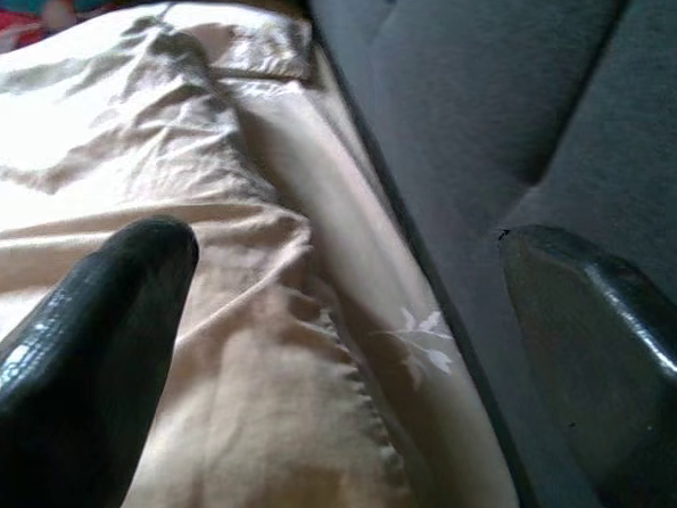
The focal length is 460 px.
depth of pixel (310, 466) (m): 0.205
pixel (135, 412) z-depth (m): 0.072
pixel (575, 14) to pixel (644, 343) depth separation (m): 0.145
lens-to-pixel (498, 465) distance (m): 0.346
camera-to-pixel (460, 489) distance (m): 0.333
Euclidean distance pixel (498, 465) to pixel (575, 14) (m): 0.301
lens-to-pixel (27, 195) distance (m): 0.344
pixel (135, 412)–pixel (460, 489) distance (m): 0.320
